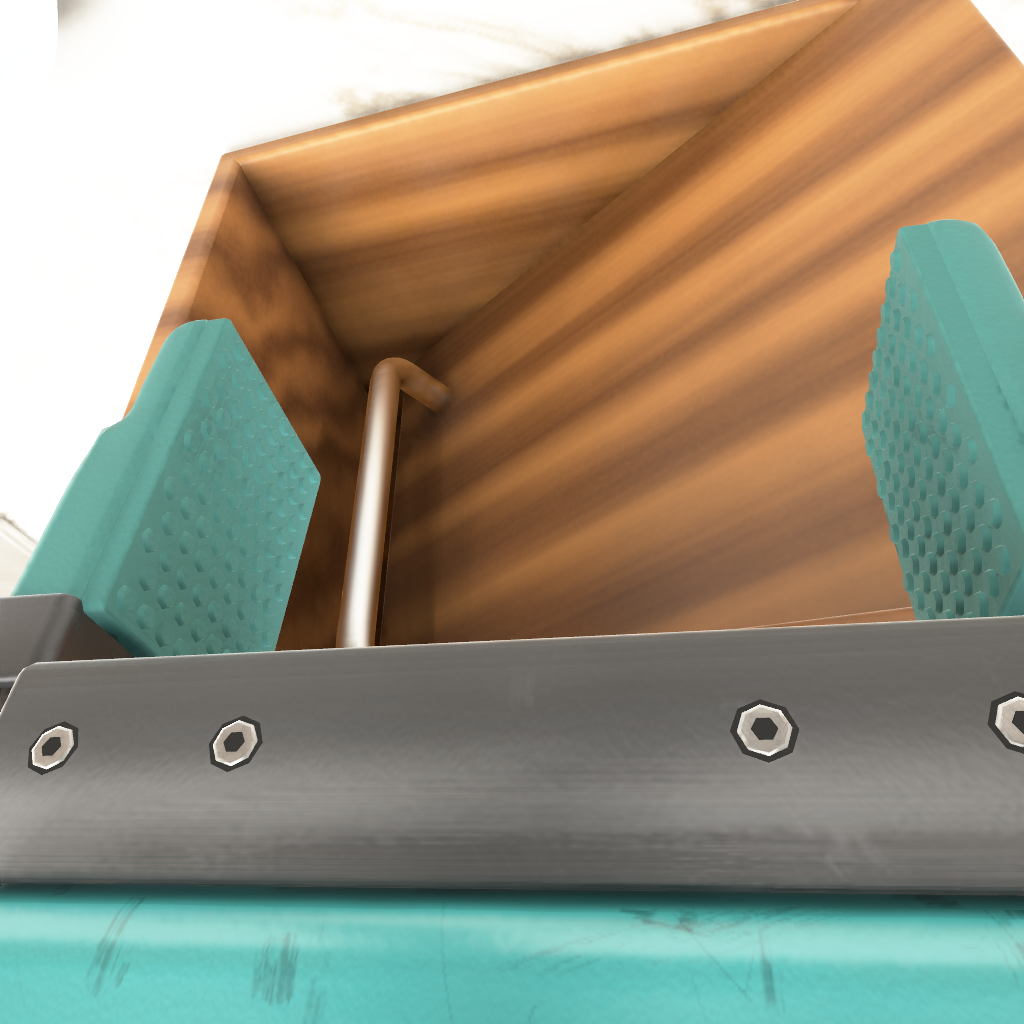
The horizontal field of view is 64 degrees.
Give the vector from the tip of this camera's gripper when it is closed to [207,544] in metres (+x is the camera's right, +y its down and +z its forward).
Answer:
(-0.050, 0.026, -0.016)

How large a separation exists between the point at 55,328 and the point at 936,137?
429mm

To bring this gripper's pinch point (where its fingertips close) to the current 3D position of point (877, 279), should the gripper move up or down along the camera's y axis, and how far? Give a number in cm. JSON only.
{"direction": "up", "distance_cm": 4.8}

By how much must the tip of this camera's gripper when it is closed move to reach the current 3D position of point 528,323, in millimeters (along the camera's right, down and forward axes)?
(1, -66, 253)

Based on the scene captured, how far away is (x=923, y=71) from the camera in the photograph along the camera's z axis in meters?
0.270

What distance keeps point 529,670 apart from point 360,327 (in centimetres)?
39.1

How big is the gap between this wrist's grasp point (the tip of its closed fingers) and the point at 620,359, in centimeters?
19.7

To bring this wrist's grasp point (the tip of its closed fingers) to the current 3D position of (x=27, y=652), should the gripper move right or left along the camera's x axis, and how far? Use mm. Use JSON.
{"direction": "left", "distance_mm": 59}

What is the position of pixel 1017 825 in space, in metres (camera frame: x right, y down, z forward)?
(0.033, 0.021, 0.054)

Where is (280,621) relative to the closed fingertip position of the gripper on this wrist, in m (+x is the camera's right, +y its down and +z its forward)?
(-0.045, 0.040, 0.003)

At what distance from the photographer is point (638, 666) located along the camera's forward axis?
0.217ft

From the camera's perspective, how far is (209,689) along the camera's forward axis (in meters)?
0.073

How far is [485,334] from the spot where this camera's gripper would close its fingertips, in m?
0.288

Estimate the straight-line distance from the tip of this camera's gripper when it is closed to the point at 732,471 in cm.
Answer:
13.9

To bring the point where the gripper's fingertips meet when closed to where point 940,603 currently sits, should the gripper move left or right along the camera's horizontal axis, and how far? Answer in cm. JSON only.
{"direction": "right", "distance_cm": 4.5}

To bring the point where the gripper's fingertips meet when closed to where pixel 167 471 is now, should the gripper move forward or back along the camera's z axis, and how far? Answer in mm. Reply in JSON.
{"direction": "back", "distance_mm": 23}

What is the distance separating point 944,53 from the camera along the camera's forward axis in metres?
0.267

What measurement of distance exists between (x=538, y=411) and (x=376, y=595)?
0.338 ft

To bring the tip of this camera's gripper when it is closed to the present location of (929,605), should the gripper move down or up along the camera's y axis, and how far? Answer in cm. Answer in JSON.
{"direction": "down", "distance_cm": 3.4}

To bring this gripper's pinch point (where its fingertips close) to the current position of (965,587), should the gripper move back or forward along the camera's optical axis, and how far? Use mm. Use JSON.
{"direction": "back", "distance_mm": 40}
